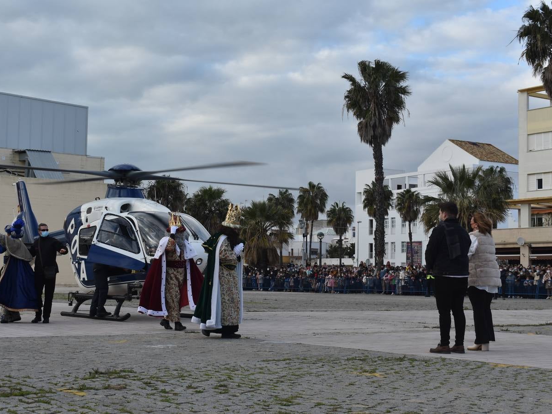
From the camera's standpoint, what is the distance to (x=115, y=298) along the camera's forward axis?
14458 millimetres

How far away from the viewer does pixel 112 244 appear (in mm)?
14597

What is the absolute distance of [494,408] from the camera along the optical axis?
17.0 ft

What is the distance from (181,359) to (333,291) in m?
35.3

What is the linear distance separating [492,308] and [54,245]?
14335 millimetres

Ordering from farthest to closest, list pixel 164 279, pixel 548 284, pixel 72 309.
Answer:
pixel 548 284 → pixel 72 309 → pixel 164 279

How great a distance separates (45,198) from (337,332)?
4099 centimetres

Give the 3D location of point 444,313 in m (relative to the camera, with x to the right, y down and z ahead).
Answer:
(2.02, 1.28, 8.85)

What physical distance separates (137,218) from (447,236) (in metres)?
7.77

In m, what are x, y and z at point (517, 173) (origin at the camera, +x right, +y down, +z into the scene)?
(25.98, -3.64, 79.31)

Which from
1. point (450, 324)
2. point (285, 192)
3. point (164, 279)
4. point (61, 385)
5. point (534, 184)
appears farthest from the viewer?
point (285, 192)

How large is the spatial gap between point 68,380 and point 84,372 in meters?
0.47

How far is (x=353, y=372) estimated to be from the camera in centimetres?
683

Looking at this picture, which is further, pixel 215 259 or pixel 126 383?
pixel 215 259

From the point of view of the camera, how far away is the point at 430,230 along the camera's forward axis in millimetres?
50901

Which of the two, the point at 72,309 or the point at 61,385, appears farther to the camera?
the point at 72,309

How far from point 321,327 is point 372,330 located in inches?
37.3

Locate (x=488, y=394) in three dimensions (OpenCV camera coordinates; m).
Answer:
(1.66, 1.47, 5.75)

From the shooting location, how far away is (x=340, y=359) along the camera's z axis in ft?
25.5

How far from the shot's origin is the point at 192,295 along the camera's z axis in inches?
480

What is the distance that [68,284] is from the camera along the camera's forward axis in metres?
50.4

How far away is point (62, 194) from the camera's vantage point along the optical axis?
5051 centimetres
